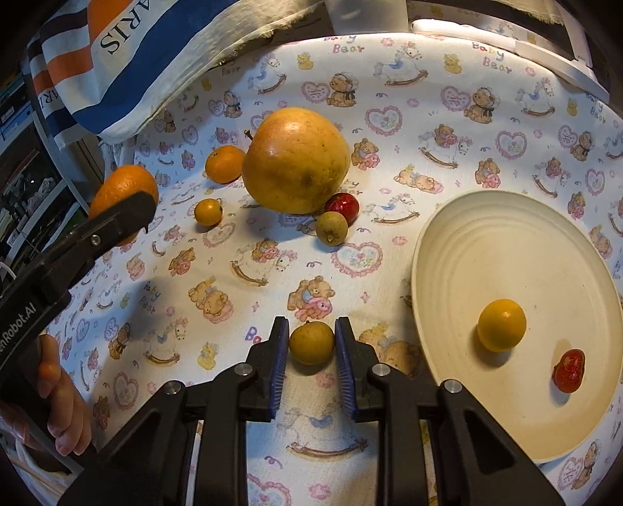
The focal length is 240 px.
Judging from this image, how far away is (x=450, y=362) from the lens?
0.106m

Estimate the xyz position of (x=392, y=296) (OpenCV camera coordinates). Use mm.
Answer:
(50, 21, 144)

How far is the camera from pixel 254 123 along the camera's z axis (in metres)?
0.242

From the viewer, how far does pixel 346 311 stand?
14.4 centimetres

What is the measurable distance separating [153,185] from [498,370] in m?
0.225

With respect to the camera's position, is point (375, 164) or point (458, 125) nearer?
point (458, 125)

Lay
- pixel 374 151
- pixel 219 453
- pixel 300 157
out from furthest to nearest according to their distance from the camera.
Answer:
pixel 374 151
pixel 300 157
pixel 219 453

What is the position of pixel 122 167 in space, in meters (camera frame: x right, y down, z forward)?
(-0.110, -0.055, 0.098)

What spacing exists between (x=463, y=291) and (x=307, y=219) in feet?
0.447

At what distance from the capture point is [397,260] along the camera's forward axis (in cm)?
15.9

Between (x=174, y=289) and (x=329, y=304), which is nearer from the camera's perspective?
(x=329, y=304)

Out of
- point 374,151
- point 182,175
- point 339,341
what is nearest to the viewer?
point 339,341

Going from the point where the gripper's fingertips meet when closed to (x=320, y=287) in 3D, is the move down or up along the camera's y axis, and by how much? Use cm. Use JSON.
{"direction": "up", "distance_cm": 2.0}

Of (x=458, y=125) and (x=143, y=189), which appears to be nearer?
(x=143, y=189)

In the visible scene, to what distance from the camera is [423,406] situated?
0.061 m

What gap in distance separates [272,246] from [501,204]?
0.196m

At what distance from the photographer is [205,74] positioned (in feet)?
0.649

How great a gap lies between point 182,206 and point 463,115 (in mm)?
332

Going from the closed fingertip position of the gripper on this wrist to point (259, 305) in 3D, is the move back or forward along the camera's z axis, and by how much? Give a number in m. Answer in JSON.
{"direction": "forward", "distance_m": 0.029}

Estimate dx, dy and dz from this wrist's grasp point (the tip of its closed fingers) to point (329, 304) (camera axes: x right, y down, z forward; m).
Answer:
(0.010, -0.010, 0.020)

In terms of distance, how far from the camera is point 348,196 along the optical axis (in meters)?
0.181

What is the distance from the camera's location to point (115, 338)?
0.525ft

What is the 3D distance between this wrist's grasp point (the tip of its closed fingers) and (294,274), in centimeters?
5.1

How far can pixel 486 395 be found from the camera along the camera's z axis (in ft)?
0.296

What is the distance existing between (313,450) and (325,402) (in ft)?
0.093

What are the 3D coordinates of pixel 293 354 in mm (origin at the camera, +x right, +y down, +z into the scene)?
(-10, 48, 118)

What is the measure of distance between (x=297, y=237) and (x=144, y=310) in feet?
0.509
